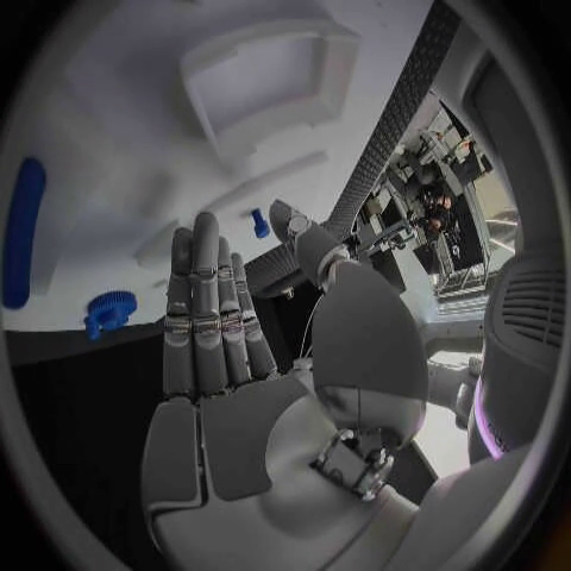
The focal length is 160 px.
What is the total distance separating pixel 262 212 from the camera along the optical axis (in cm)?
14.8

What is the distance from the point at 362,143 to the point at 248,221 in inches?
4.97

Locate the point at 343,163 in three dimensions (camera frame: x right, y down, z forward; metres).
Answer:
(0.061, -0.097, 0.135)

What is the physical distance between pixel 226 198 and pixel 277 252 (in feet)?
0.665

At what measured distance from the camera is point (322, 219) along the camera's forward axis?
0.267 m

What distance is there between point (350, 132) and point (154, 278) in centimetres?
21.9

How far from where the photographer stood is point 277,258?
0.350 metres

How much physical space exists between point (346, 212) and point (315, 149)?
0.225 m

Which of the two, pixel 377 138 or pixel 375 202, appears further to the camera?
pixel 375 202

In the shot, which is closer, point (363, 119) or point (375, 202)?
point (363, 119)

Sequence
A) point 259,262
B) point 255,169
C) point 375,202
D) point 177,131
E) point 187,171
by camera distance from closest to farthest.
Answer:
point 177,131 < point 187,171 < point 255,169 < point 259,262 < point 375,202

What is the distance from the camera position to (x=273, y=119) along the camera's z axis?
2.43 inches

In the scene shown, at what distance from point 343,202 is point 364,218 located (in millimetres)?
1126

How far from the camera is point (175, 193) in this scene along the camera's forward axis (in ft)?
0.263

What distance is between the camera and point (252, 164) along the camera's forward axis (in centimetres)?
9.5

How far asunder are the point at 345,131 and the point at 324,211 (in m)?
0.134

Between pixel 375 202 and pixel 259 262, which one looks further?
pixel 375 202

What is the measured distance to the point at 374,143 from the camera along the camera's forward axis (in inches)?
5.14

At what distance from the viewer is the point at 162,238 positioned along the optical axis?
10.3 cm

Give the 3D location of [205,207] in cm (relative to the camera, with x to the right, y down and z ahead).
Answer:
(-5.7, -4.7, 10.7)

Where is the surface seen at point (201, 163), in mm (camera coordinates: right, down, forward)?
(-45, -55, 74)

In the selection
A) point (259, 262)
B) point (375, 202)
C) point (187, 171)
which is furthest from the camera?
point (375, 202)

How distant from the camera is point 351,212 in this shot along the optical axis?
0.314 meters
